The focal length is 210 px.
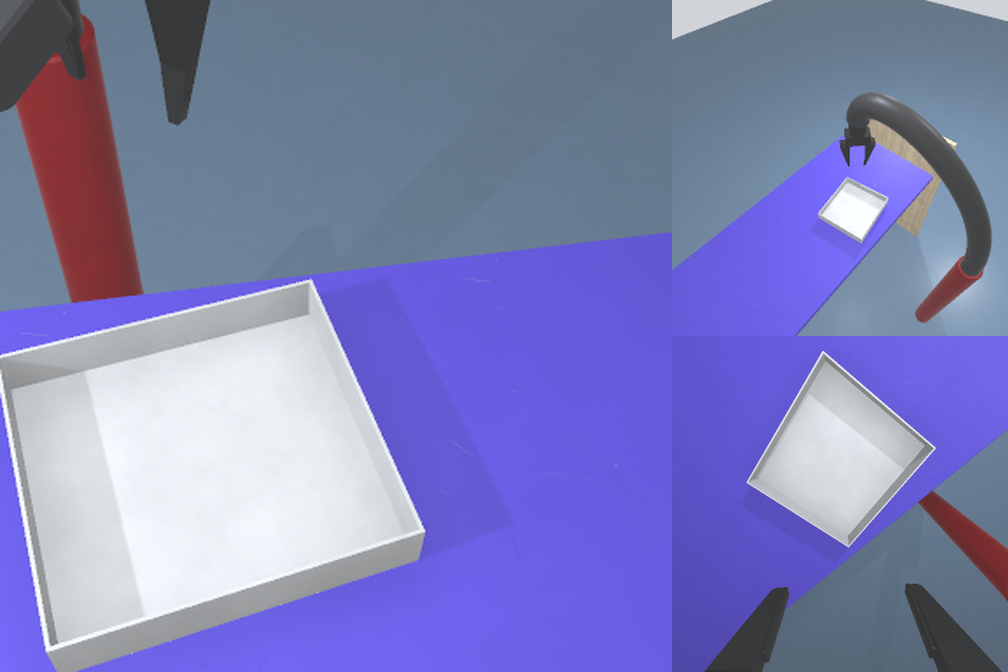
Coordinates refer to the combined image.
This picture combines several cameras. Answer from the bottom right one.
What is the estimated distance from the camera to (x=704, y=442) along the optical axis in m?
0.362

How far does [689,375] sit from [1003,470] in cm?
151.0

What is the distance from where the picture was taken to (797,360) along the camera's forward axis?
314 mm

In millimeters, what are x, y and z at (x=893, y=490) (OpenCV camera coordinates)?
(94, -24, 357)

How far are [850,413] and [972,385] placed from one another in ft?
0.639

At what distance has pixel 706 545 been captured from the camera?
0.441 metres

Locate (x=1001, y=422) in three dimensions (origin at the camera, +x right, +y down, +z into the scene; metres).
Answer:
(0.269, -0.136, 0.340)

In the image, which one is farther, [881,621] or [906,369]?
[881,621]

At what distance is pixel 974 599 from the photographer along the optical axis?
5.263 feet

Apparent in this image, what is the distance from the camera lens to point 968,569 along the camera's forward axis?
1497 millimetres

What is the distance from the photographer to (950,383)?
0.321 metres

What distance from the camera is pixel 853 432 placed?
1.142 feet

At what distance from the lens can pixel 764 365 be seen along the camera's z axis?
1.042 ft

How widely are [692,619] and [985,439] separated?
0.759m

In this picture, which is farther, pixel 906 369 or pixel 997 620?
pixel 997 620

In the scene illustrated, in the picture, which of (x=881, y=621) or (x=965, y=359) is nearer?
(x=965, y=359)

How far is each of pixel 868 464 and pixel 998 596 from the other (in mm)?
1872

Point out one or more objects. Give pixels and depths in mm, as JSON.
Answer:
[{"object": "tray", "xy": [838, 454], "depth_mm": 362}]
